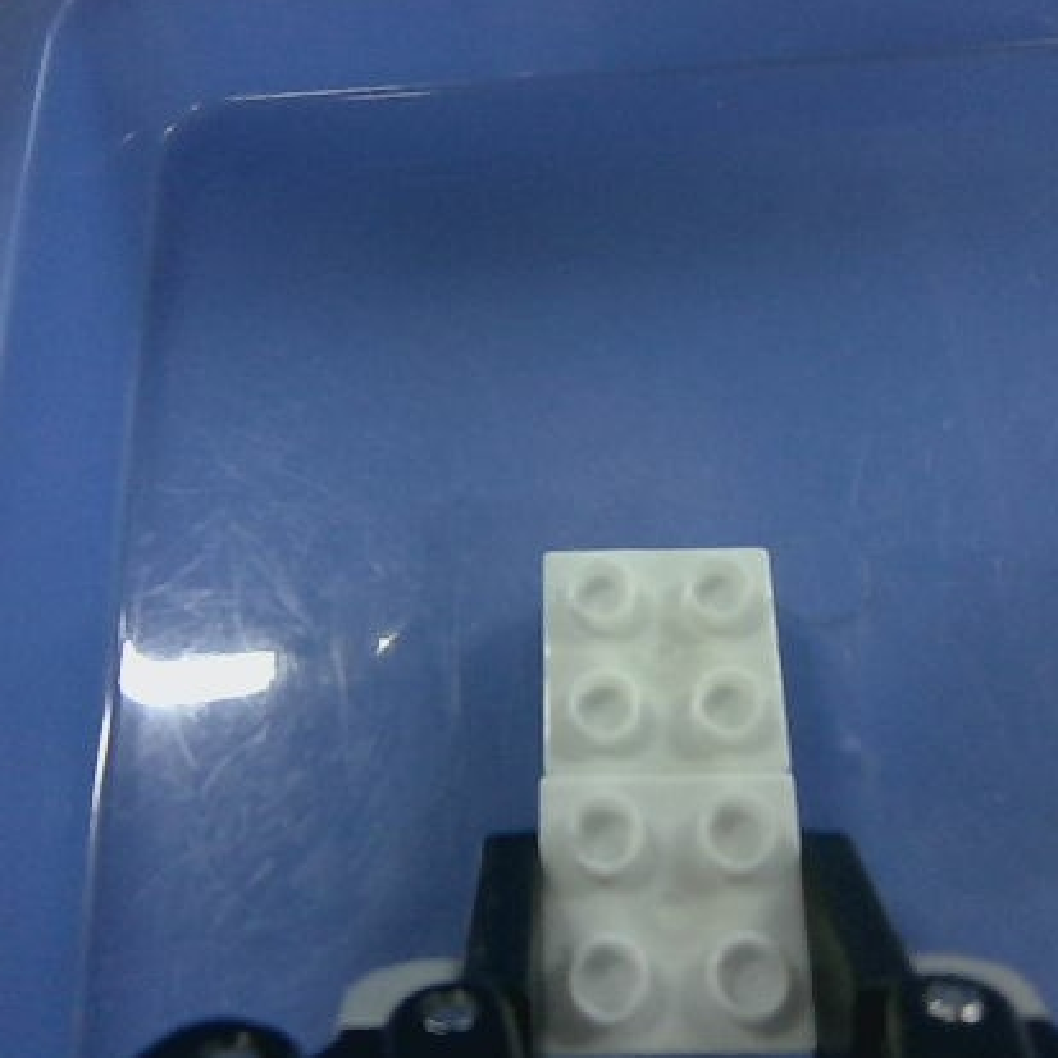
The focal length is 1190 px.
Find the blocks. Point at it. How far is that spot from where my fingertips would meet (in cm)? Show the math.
Where the fingertips would meet: pixel (666, 908), depth ≈ 16.0 cm
Blocks: pixel (664, 710), depth ≈ 15.5 cm
Forward = object depth - fingertip depth = 15.5 - 16.0 = -0.5 cm
Right of the fingertips ≈ -0.1 cm
Down from the fingertips ≈ -2.7 cm
Straight-line distance = sqrt(forward^2 + right^2 + down^2) = sqrt((-0.5)^2 + (-0.1)^2 + (-2.7)^2) = 2.7 cm
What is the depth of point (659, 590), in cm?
16.3
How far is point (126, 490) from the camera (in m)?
0.20
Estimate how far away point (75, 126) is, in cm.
21.5
